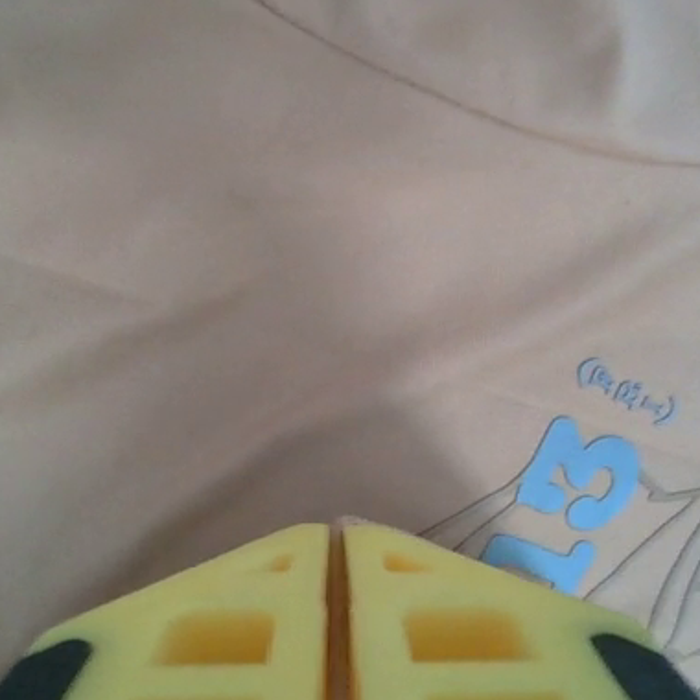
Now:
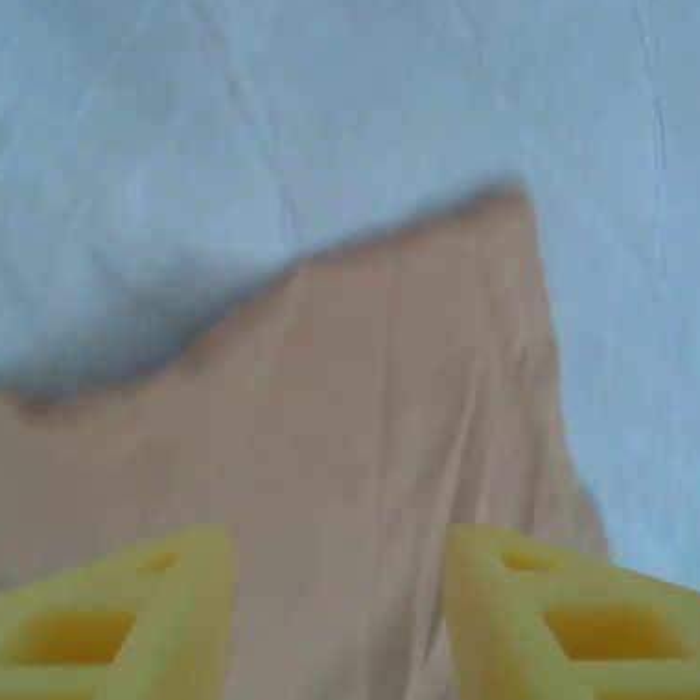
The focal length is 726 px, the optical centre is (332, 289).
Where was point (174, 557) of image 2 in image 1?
on the gripper
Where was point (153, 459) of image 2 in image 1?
[263, 276]
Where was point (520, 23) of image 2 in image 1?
out of view
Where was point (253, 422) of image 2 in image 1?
[358, 216]
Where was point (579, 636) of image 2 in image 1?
on the gripper
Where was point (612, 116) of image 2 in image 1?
out of view
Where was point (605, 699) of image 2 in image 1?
on the gripper
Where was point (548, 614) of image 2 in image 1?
on the gripper
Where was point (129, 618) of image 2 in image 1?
on the gripper
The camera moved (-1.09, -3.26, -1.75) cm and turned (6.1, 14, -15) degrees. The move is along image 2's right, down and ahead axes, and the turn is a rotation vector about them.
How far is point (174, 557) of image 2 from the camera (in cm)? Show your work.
In image 1: it moves with the camera, so can't triangulate
Depth ~ 8.0 cm
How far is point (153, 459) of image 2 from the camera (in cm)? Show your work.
In image 1: (263, 276)
Lens distortion: small
With the camera's turn undone = (263, 276) rotated by (-6.1, -14, 15) degrees = (73, 312)
Parallax in y = 312 - 459 = -147 px
Pixels from centre = 312 - 289 = 23 px
Depth = (focal length * move down - pixels from centre * move ahead) / parallax = (726 * (-3.26) - 23 * (-1.75)) / (-147) = (-2366.76 - (-40.25)) / (-147) = -2326.51 / (-147) = 15.8 cm
